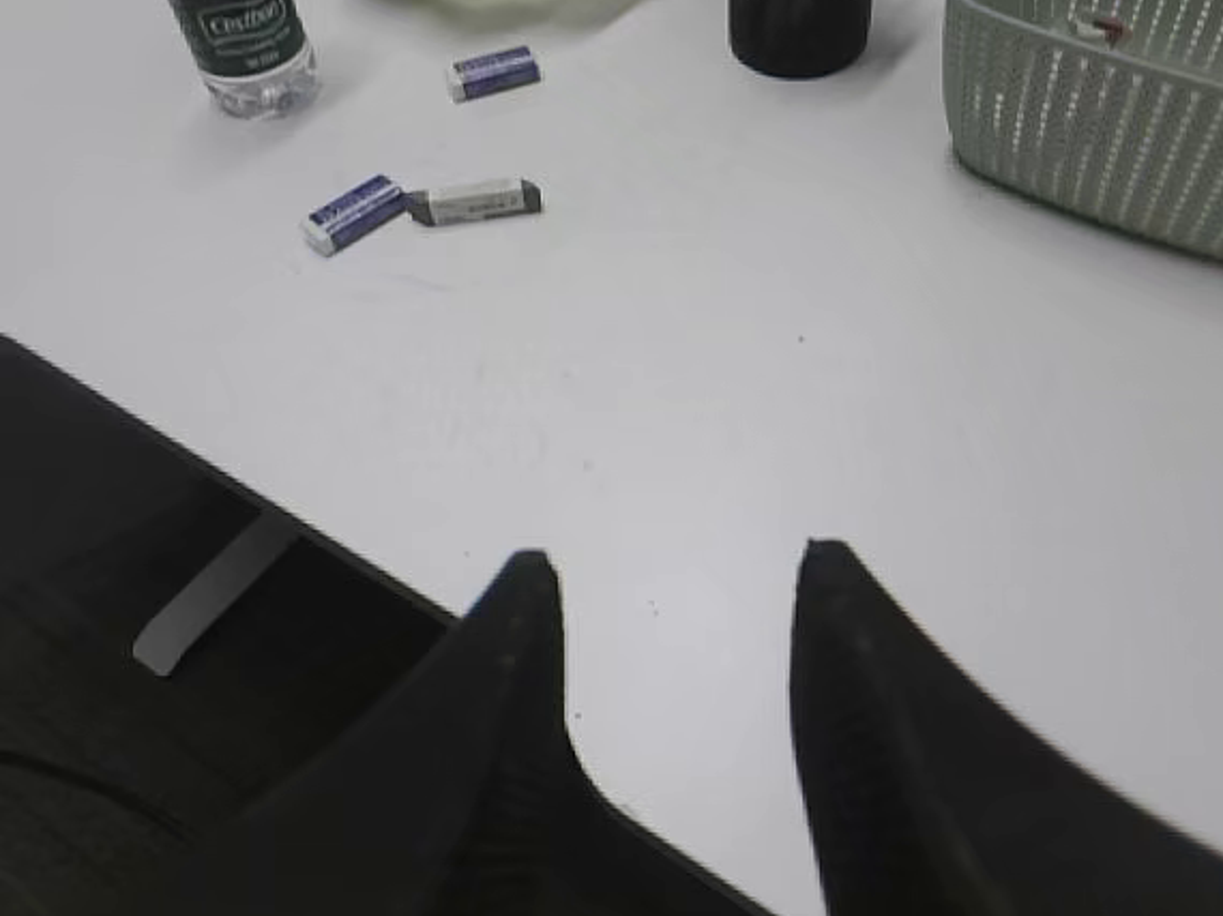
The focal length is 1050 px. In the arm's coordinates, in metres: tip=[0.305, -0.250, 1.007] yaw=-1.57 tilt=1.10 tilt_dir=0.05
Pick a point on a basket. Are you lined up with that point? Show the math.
Basket: pixel (1209, 134)
Going straight down, the gripper lands: below the image
Error right in the image ≈ 0.199 m
Error up in the image ≈ 0.284 m
Image right, in the arm's axes = (cos(yaw), sin(yaw)) = (cos(-1.57), sin(-1.57)) = (0.001, -1.000)
Image up, in the arm's axes = (-sin(yaw), cos(yaw)) = (1.000, 0.001)
Move = error right × image right + error up × image up = 0.199 × (0.001, -1.000) + 0.284 × (1.000, 0.001) = (0.284, -0.199) m
Target = tip + move = (0.305, -0.250) + (0.284, -0.199) = (0.589, -0.449) m
Length of the move = √(0.284² + (-0.199)²) = 0.347 m
Lined up (within 0.02 m)? 0.347 ≥ 0.02, so no
